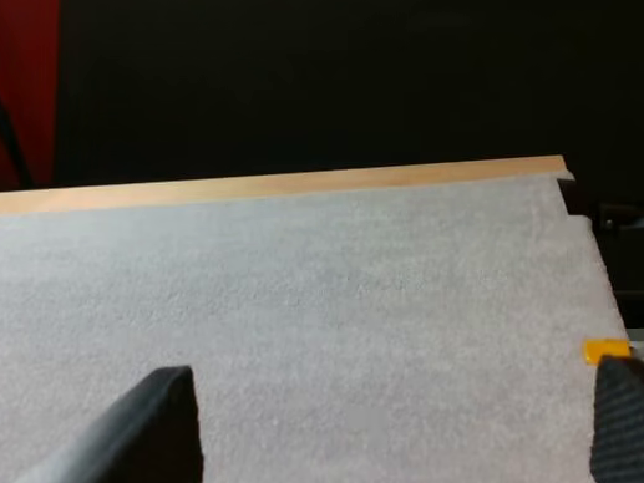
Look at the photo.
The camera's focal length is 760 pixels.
So how far away from us is pixel (127, 142) in this picture? A rough figure will do. Reply in plain English.
Along the camera's viewing axis, pixel (127, 142) is 150 centimeters out.
Estimate the camera's range to pixel (395, 362). A rough figure will do. Reply in plain English.
The camera is separated from pixel (395, 362) by 64 centimeters.
How far away does pixel (470, 328) sit from the point where this was shot? A rough figure will do. Reply in plain English.
The camera sees pixel (470, 328) at a depth of 66 centimeters.
